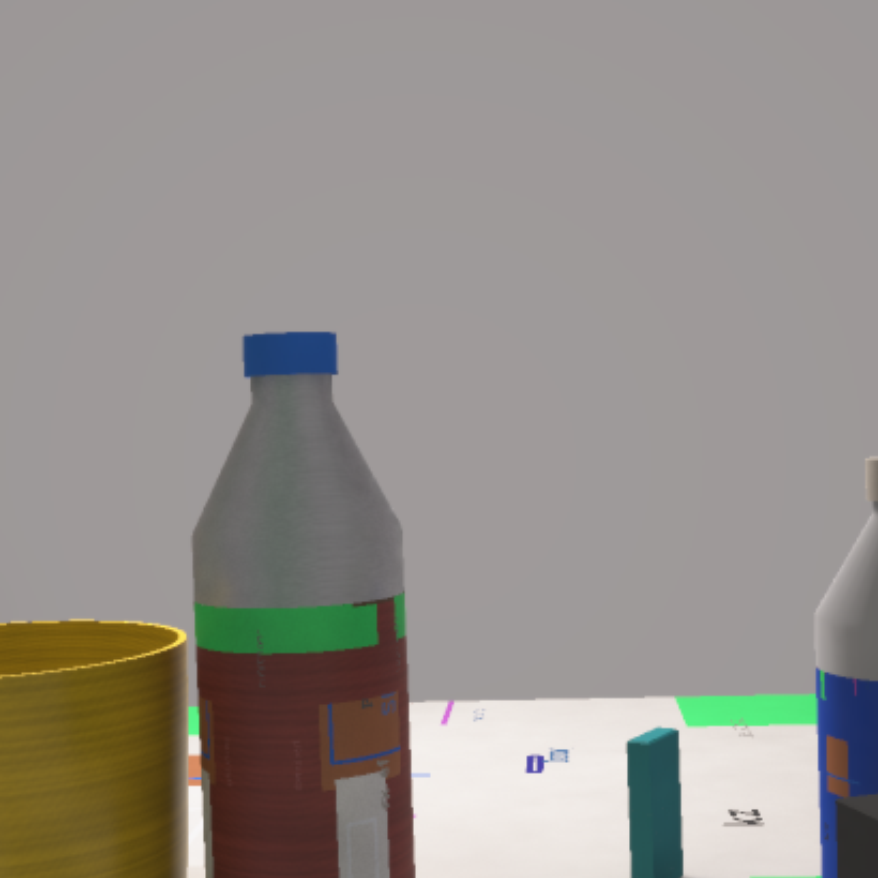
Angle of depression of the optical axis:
1°
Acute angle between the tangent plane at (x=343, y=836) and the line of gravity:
0°
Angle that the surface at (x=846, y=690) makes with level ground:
90°
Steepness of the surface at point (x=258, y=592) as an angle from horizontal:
90°
